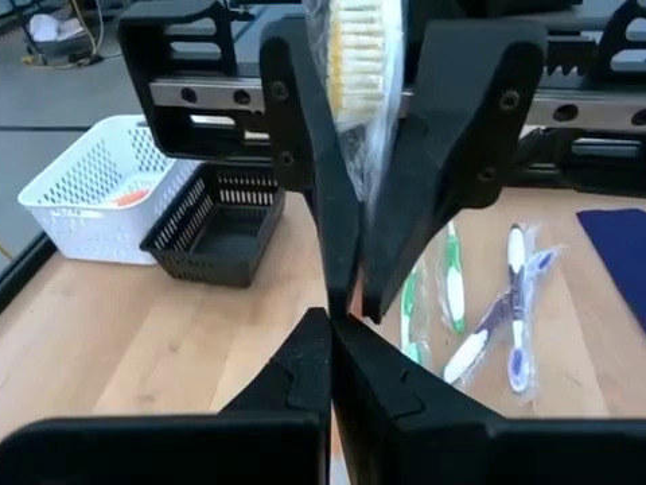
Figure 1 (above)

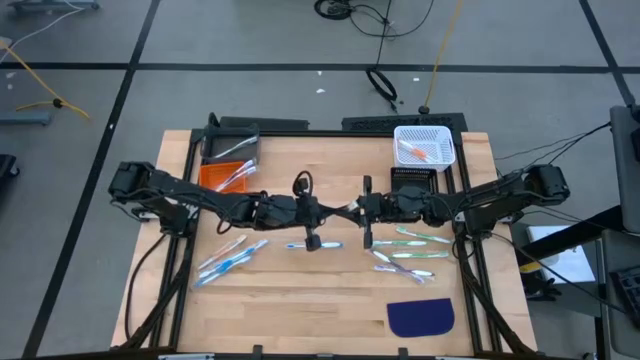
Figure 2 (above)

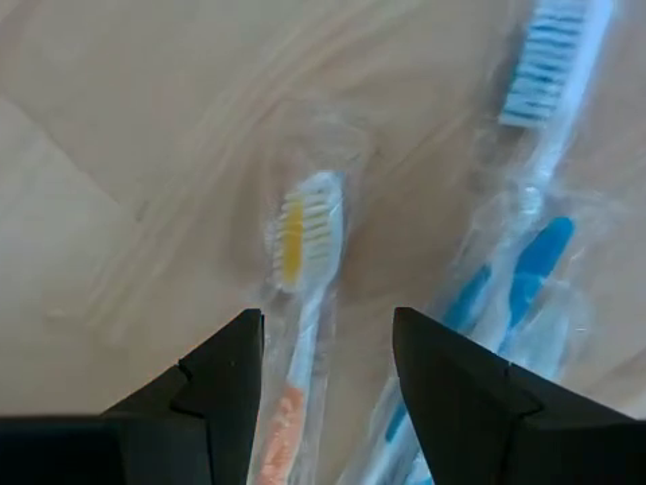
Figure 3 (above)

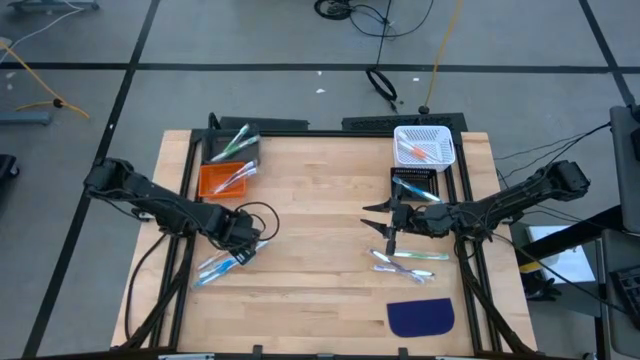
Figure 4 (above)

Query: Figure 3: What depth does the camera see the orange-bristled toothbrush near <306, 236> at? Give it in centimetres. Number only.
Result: 12.5
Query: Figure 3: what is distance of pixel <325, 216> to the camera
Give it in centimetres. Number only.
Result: 12.3
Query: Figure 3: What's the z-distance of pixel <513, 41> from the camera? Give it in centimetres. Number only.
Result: 11.2
